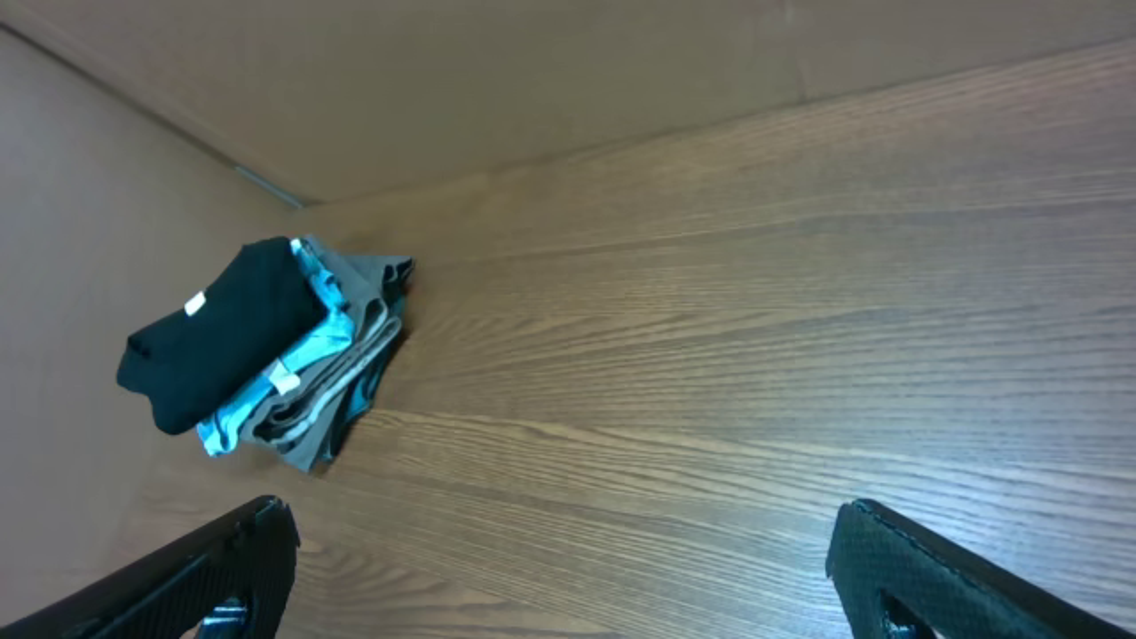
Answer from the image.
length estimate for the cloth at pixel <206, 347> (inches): 8.8
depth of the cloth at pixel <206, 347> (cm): 66.4
